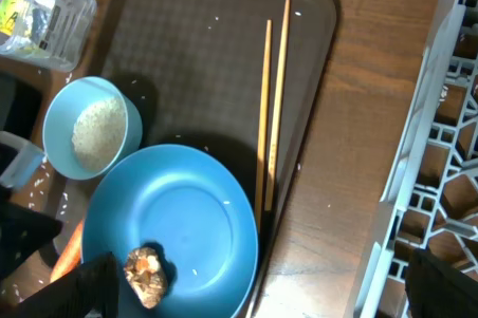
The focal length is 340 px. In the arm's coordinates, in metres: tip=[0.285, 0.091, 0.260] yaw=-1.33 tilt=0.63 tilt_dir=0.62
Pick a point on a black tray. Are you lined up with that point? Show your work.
Black tray: pixel (180, 49)
Going straight down, the gripper lands at: (335, 226)
Gap right in the image ≈ -0.183 m
Gap up in the image ≈ 0.210 m
Image right, in the arm's axes = (cos(yaw), sin(yaw)) = (cos(-1.33), sin(-1.33)) = (0.238, -0.971)
Image up, in the arm's axes = (-sin(yaw), cos(yaw)) = (0.971, 0.238)
Move = gap right * image right + gap up * image up = -0.183 * (0.238, -0.971) + 0.210 * (0.971, 0.238) = (0.160, 0.228) m
New position = tip + move = (0.285, 0.091) + (0.160, 0.228) = (0.445, 0.319) m
Distance to move = sqrt(0.160^2 + 0.228^2) = 0.279 m
Lined up (within 0.02 m)? 0.279 >= 0.02, so no
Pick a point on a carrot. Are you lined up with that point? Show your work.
Carrot: pixel (70, 259)
Going straight down, the gripper lands at: (335, 226)
Gap right in the image ≈ -0.306 m
Gap up in the image ≈ -0.045 m
Image right, in the arm's axes = (cos(yaw), sin(yaw)) = (cos(-1.33), sin(-1.33)) = (0.238, -0.971)
Image up, in the arm's axes = (-sin(yaw), cos(yaw)) = (0.971, 0.238)
Move = gap right * image right + gap up * image up = -0.306 * (0.238, -0.971) + (-0.045) * (0.971, 0.238) = (-0.117, 0.286) m
New position = tip + move = (0.285, 0.091) + (-0.117, 0.286) = (0.168, 0.377) m
Distance to move = sqrt((-0.117)^2 + 0.286^2) = 0.309 m
Lined up (within 0.02 m)? 0.309 >= 0.02, so no
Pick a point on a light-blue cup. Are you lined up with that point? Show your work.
Light-blue cup: pixel (91, 90)
Going straight down, the gripper lands at: (335, 226)
Gap right in the image ≈ -0.290 m
Gap up in the image ≈ 0.159 m
Image right, in the arm's axes = (cos(yaw), sin(yaw)) = (cos(-1.33), sin(-1.33)) = (0.238, -0.971)
Image up, in the arm's axes = (-sin(yaw), cos(yaw)) = (0.971, 0.238)
Move = gap right * image right + gap up * image up = -0.290 * (0.238, -0.971) + 0.159 * (0.971, 0.238) = (0.085, 0.319) m
New position = tip + move = (0.285, 0.091) + (0.085, 0.319) = (0.370, 0.410) m
Distance to move = sqrt(0.085^2 + 0.319^2) = 0.330 m
Lined up (within 0.02 m)? 0.330 >= 0.02, so no
